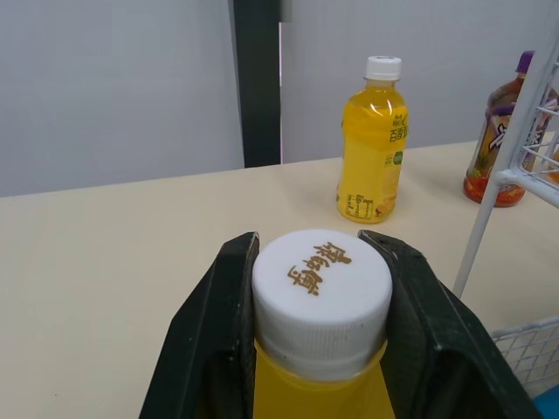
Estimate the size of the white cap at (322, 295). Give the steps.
Actual size ≈ 3.5 cm
Opposite edges: (322, 230), (322, 381)
Size in pixels = 381 - 230 = 151 px
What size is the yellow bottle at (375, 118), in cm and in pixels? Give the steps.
Actual size ≈ 15.9 cm
Opposite edges: (367, 223), (381, 57)
Size in pixels = sqrt((381 - 367)^2 + (223 - 57)^2) = 167 px
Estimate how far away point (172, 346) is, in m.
0.06
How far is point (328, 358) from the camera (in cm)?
6.8
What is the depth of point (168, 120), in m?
0.55
